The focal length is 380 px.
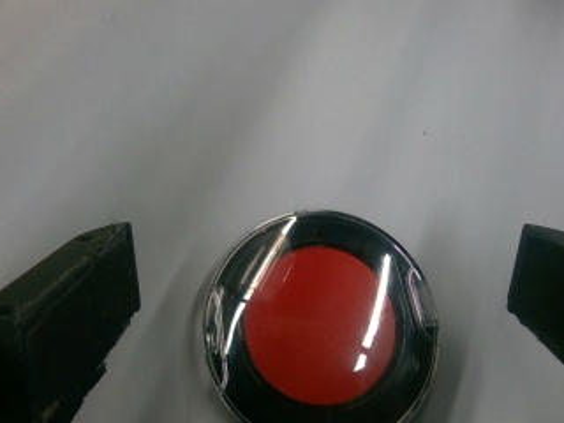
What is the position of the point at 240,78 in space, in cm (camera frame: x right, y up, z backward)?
(-1.6, 5.1, -14.6)

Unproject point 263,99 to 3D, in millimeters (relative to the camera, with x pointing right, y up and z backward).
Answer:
(-7, 41, -142)

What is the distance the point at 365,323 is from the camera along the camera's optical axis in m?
0.104

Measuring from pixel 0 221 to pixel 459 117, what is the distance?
0.160m

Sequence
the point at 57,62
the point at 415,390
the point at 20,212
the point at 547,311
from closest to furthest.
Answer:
the point at 547,311
the point at 415,390
the point at 20,212
the point at 57,62

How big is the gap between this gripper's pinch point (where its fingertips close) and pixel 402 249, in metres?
0.025

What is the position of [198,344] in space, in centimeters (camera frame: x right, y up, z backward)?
(-2.4, -3.8, -10.8)

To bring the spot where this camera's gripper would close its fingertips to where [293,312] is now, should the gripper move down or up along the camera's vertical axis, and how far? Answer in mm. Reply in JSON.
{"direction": "down", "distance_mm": 20}

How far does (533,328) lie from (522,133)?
0.086 meters

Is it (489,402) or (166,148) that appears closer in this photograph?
(489,402)

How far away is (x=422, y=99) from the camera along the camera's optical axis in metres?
0.144

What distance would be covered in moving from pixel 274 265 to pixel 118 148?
6.9cm

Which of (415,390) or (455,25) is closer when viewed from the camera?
(415,390)

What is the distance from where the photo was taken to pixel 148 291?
113 mm

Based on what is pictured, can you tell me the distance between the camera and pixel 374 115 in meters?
0.141

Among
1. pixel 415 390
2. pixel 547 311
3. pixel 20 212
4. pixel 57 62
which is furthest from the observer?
pixel 57 62

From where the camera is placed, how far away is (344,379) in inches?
3.89

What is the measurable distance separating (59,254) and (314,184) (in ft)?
0.260

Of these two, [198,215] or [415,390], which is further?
[198,215]

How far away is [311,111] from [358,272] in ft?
0.208

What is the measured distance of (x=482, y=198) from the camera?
0.422 ft

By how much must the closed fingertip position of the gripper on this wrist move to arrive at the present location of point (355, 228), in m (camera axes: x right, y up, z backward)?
(0.010, 0.003, 0.000)

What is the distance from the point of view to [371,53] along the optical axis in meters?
0.153

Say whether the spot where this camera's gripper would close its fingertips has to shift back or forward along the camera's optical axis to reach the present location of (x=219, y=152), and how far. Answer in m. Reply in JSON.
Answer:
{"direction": "forward", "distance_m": 0.019}

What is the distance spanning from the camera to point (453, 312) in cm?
11.3

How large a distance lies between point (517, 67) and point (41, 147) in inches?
7.16

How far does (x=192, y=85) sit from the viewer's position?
144 millimetres
